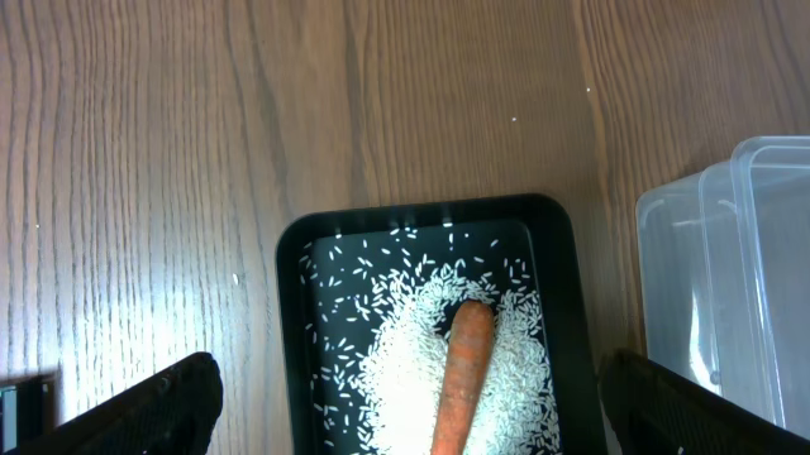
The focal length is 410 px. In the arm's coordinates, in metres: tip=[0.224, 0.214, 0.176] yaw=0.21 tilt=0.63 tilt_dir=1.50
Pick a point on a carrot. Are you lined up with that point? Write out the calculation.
Carrot: pixel (473, 321)
Spot straight below the gripper: (350, 316)
Offset right in the image: about 0.077 m
Offset up in the image: about -0.002 m
Image right, in the arm's axes = (cos(yaw), sin(yaw)) = (cos(0.21), sin(0.21)) = (0.978, 0.208)
Image up, in the arm's axes = (-sin(yaw), cos(yaw)) = (-0.208, 0.978)
Move = offset right * image right + offset up * image up = 0.077 * (0.978, 0.208) + (-0.002) * (-0.208, 0.978) = (0.076, 0.014) m
New position = tip + move = (0.224, 0.214) + (0.076, 0.014) = (0.300, 0.228) m
Distance to move = sqrt(0.076^2 + 0.014^2) = 0.077 m
Lined up (within 0.02 m)? 0.077 >= 0.02, so no
